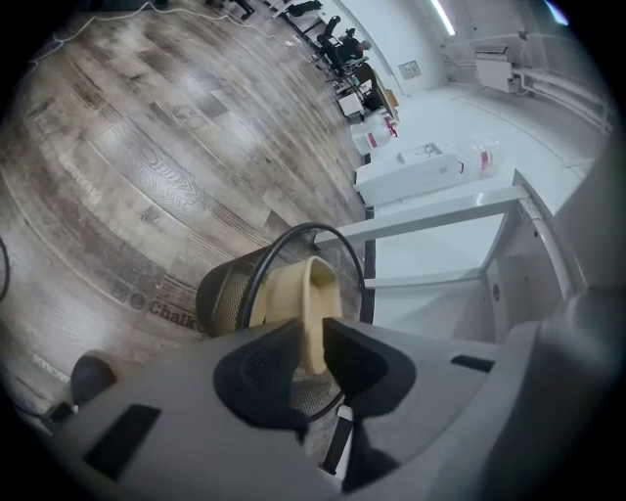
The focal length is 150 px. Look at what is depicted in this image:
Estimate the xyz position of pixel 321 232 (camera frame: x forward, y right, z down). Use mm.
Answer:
(609, 45, -69)

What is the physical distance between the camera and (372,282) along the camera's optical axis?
85.9 cm

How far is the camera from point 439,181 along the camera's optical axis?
88.5 centimetres

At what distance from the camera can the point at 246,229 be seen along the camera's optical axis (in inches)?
15.64

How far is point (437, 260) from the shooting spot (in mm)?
733

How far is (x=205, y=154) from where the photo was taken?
12.35 inches

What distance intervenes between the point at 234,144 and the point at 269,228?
0.302 m

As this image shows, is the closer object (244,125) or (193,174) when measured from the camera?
(193,174)

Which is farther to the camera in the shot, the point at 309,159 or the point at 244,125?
the point at 309,159

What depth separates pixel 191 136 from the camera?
277 mm

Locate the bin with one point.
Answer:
(230, 294)

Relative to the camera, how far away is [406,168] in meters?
0.914

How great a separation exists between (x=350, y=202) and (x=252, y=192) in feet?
2.614

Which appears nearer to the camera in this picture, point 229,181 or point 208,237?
point 208,237

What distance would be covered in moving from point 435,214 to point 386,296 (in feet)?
2.082

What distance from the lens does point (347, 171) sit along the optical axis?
3.728 feet

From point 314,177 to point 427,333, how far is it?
99.8cm

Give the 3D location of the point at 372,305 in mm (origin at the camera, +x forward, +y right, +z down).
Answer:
(840, 380, 352)
